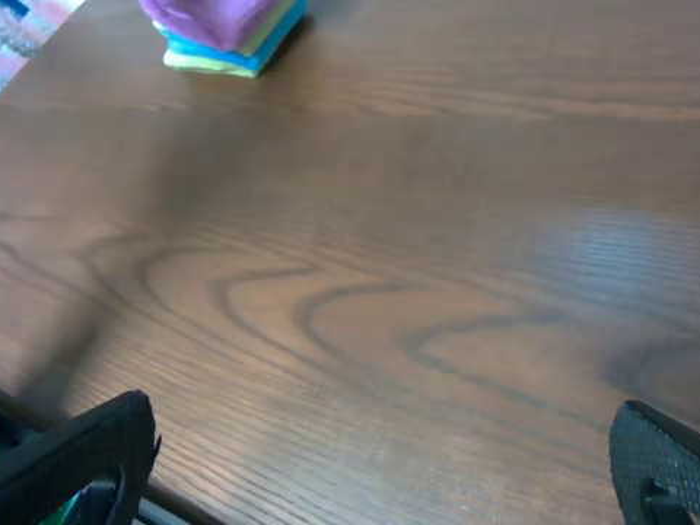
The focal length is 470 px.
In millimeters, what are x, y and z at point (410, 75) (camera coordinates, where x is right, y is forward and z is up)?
(64, 492, 197)

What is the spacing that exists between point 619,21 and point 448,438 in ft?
1.333

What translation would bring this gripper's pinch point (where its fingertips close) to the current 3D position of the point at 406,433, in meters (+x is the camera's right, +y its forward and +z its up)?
(0.032, 0.219, -0.080)

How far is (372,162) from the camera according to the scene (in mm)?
448

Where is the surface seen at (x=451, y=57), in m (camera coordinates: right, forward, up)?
(0.106, 0.483, 0.213)

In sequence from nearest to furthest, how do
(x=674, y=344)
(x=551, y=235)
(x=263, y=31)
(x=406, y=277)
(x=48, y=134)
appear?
(x=674, y=344) → (x=551, y=235) → (x=406, y=277) → (x=263, y=31) → (x=48, y=134)

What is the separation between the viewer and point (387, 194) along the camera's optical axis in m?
0.422

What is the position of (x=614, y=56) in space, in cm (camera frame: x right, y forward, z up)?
(23.7, 40.4, 18.4)

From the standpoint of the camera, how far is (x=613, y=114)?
375 millimetres

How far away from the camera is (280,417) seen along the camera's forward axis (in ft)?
1.161

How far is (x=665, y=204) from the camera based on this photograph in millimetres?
321

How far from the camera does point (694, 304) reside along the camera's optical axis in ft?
0.929

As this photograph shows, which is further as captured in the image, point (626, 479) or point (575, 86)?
point (575, 86)

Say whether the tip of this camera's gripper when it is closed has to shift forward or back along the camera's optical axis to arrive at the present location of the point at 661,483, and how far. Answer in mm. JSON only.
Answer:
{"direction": "back", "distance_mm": 19}

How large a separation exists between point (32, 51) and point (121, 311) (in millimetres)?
1014

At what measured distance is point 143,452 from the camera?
9.5cm

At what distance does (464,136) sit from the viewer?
423 mm

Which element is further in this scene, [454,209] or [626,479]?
[454,209]

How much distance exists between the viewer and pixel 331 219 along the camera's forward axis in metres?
0.432

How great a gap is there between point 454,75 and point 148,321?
1.251 ft

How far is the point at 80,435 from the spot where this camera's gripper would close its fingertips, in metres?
0.052

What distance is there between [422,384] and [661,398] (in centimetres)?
14.6

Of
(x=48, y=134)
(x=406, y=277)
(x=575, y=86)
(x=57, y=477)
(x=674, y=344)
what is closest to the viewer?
(x=57, y=477)

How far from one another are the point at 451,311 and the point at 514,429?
9.2 cm

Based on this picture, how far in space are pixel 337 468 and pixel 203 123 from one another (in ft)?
1.455

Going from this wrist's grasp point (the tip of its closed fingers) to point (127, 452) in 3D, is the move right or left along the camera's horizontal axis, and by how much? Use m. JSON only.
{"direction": "left", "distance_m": 0.046}

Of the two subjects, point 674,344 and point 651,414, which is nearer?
point 651,414
